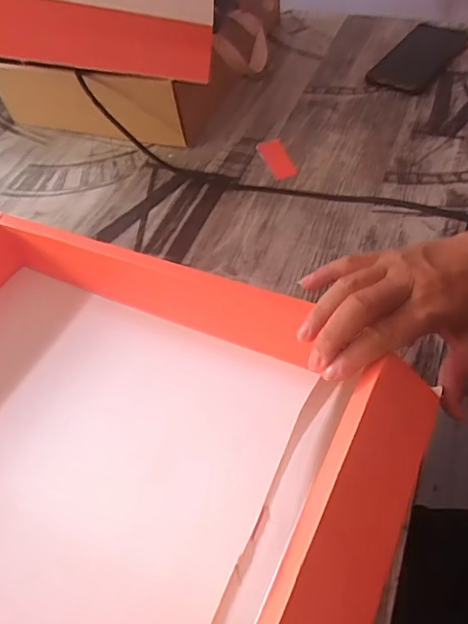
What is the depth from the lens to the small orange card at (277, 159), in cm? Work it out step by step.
Edges: (266, 141), (287, 179)
Physical size parallel to the image plane ≈ 4.9 cm
Size in the image = √((287 - 266)² + (179 - 141)²) = 43 px
Focal length ≈ 530 px
Depth = focal length × physical size / size in the image = 530 × 4.9 / 43 = 60.4 cm
